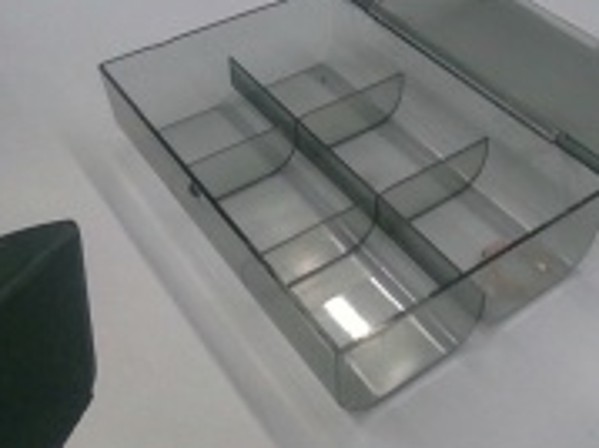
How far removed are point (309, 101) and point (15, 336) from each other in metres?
0.304

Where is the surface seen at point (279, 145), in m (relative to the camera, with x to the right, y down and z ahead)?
(-0.008, -0.035, 0.321)

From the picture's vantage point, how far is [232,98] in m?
0.364

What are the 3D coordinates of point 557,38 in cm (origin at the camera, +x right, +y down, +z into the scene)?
(14.4, -10.4, 39.4)

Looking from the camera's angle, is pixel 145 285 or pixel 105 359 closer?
pixel 105 359

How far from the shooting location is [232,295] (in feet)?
0.941

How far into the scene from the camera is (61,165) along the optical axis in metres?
0.344

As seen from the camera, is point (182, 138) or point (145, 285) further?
point (182, 138)

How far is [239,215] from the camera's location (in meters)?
0.314

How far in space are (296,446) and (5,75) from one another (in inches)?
10.55

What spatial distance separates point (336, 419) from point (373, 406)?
0.013m

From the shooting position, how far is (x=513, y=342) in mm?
264

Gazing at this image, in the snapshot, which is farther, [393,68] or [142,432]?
[393,68]

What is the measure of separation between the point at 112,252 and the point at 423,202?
13.0 centimetres

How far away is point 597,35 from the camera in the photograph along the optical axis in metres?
0.402

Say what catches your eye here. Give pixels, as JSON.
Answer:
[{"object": "clear compartment box", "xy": [363, 202]}]

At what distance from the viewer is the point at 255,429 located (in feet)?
0.808

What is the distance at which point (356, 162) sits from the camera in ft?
1.090
